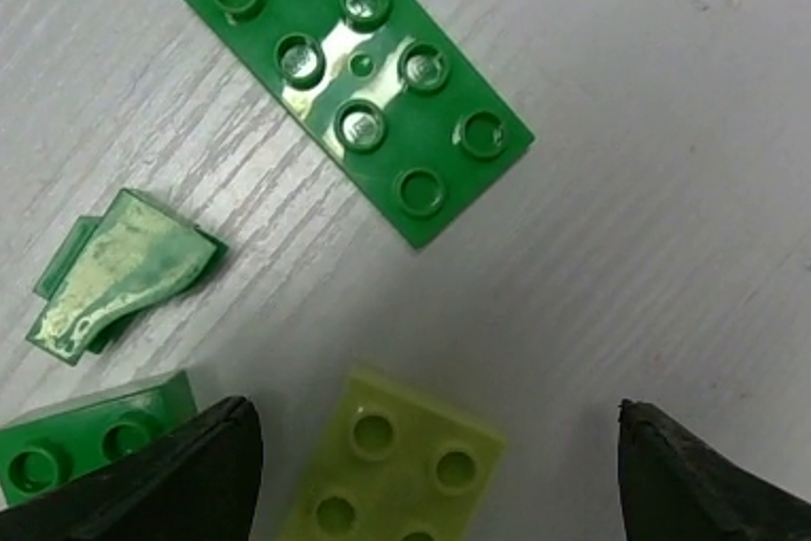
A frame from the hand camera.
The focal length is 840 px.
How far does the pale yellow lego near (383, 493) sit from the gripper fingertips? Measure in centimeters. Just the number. 1.7
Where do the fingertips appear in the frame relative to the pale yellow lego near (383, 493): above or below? above
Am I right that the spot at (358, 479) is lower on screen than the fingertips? yes
